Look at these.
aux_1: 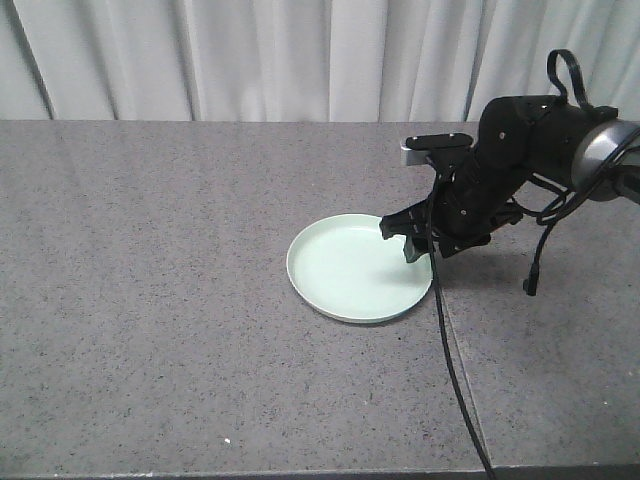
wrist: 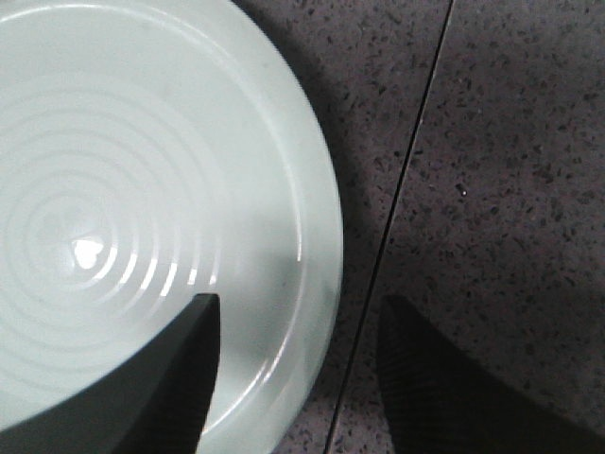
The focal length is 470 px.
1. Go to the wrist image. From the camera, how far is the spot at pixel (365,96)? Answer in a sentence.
I'd estimate 15.8 cm.
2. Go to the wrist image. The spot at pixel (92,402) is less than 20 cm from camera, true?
Yes
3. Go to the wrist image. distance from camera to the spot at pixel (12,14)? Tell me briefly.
Looks like 15.8 cm.
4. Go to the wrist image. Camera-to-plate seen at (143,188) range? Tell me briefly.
Depth: 15.6 cm.
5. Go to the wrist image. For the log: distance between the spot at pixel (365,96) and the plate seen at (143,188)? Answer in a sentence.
It comes to 8.1 cm.
